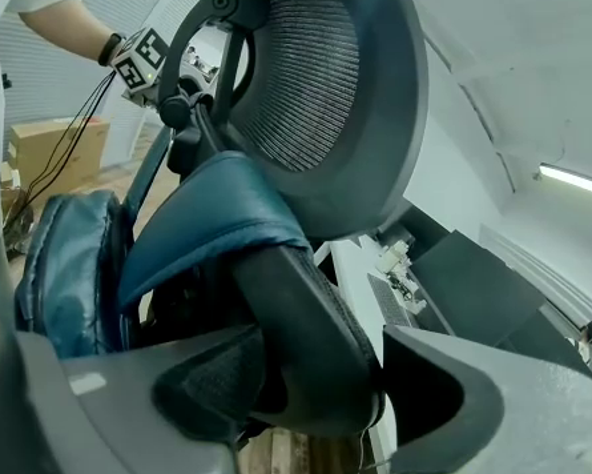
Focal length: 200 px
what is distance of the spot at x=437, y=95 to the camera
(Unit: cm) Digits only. 198.9
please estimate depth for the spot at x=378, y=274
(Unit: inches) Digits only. 38.2
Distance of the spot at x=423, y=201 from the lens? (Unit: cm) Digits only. 262.1
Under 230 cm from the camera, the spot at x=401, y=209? yes
